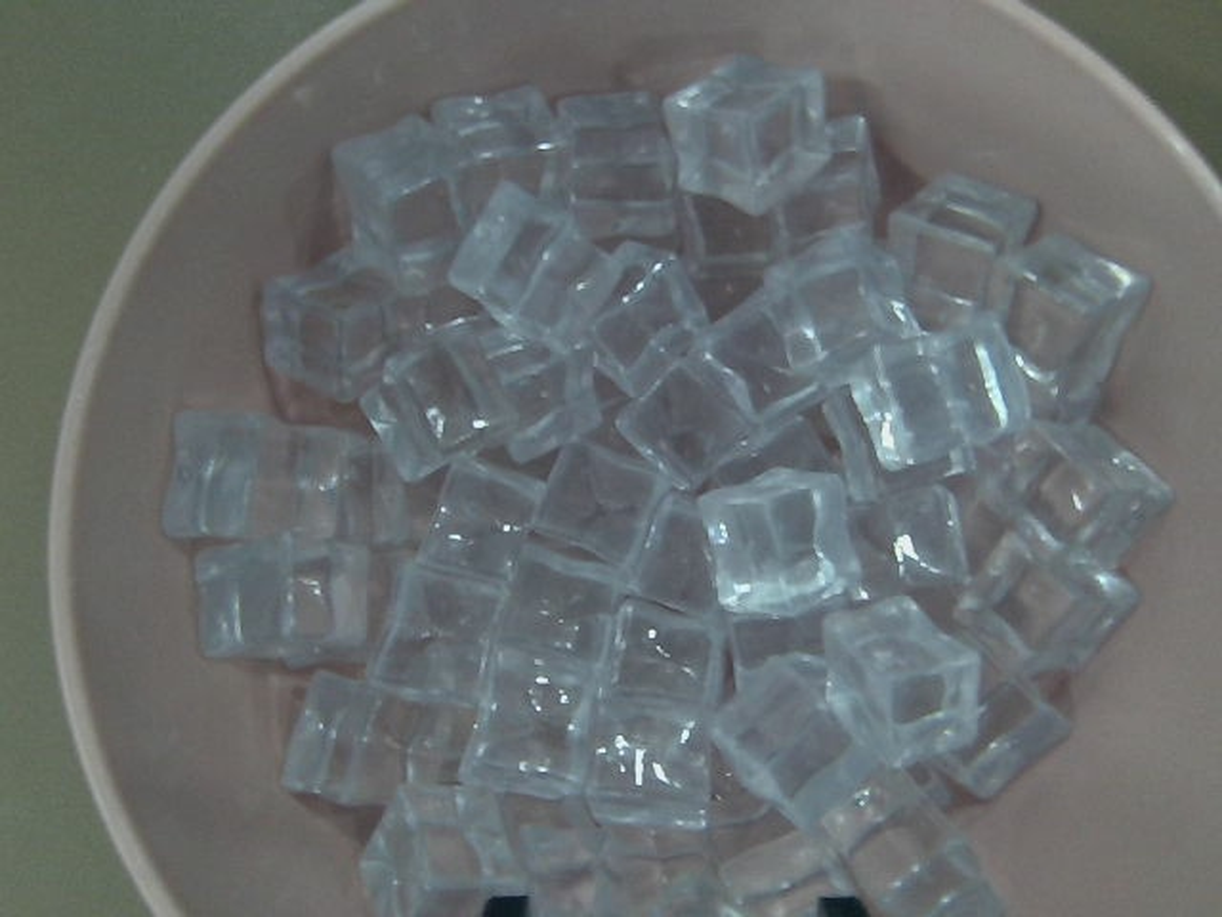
[request] How much jaw opening does the ice near <749, 132> require in inches?
[reply] Roughly 1.1in.
[request] Can you tell how far the ice near <749, 132> is from the camera in inches?
[reply] Roughly 6.8in.
